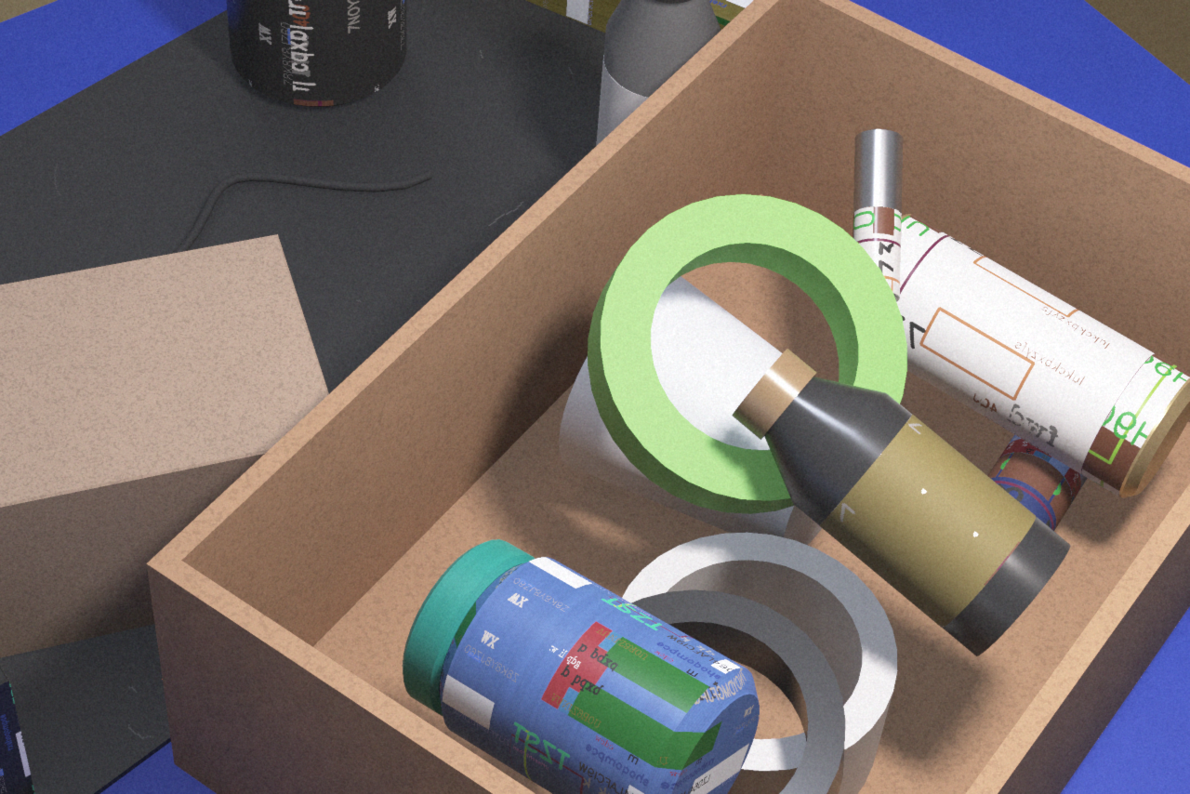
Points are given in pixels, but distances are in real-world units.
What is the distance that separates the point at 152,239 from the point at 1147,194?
41.3 cm

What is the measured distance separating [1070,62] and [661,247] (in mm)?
363

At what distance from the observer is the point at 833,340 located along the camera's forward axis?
101.2cm

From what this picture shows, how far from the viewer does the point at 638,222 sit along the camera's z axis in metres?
0.962

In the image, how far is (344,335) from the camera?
3.288ft

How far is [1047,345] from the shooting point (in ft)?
2.961

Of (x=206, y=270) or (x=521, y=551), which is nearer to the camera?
(x=521, y=551)

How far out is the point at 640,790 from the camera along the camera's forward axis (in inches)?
28.68

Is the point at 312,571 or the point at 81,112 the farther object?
the point at 81,112

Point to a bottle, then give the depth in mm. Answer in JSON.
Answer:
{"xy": [903, 501], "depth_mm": 802}

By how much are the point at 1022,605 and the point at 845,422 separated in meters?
0.084

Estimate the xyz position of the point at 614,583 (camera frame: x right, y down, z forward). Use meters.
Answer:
(0.008, 0.071, 0.924)

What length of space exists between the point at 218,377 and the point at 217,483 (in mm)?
40

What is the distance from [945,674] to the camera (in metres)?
0.906

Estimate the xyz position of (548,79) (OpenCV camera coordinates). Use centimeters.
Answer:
(-2.1, -14.5, 111.1)

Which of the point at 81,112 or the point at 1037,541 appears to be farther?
the point at 81,112

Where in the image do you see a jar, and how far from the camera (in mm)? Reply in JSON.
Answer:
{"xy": [575, 681], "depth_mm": 740}

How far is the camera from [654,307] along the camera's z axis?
33.64 inches

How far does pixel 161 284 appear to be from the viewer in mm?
896
